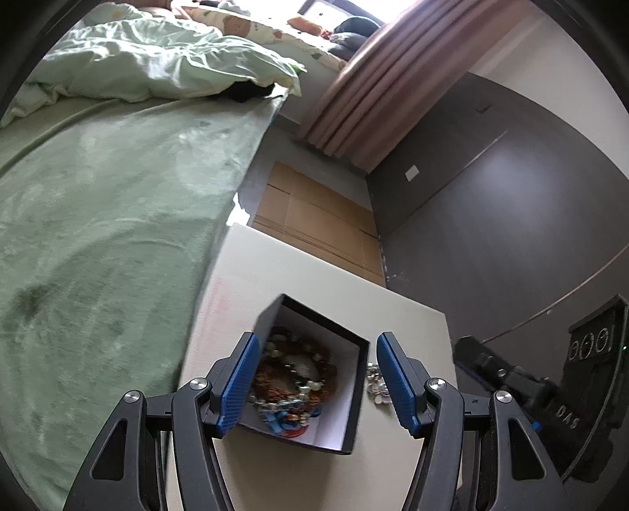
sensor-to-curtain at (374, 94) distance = 1.09 metres
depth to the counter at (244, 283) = 0.25 metres
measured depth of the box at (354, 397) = 0.20 metres
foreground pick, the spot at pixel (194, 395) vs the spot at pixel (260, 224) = The spot at pixel (194, 395)
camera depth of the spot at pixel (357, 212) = 1.37 metres
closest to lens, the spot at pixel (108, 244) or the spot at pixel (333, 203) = The spot at pixel (108, 244)
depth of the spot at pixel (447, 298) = 0.82 metres
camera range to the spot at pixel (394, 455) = 0.23 metres
